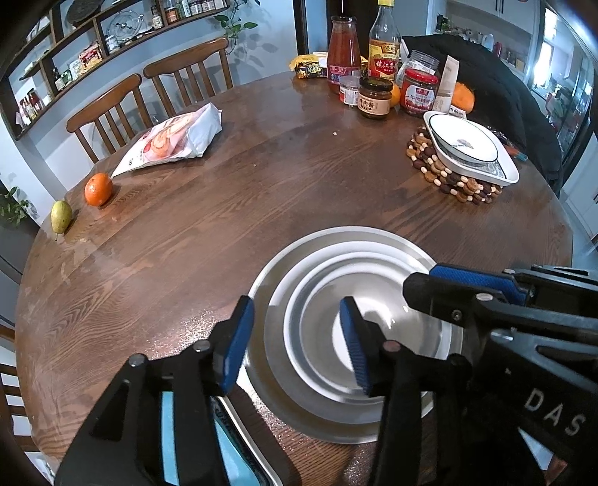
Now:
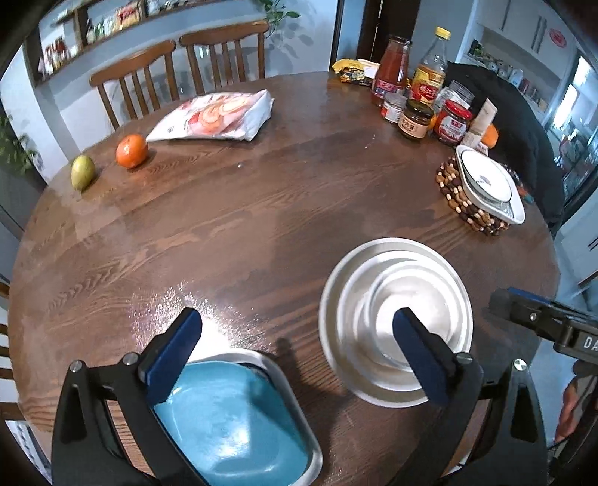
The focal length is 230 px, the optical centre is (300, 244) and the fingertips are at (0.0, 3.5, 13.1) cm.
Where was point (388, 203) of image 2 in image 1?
[351, 190]
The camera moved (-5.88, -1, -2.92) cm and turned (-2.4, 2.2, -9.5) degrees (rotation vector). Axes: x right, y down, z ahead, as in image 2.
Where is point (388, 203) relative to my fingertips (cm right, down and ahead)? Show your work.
Same point in image 1: (351, 190)
Lens distortion: too large to triangulate
Depth ≈ 28.9 cm
Right of the camera ≈ 11.9 cm
Down from the camera ≈ -5.4 cm
Offset = (right, down, depth) − fingertips = (11.9, -5.4, 28.9) − (0.0, 3.5, 13.1) = (11.9, -8.9, 15.8) cm
Would closing now pinch that exact spot? no
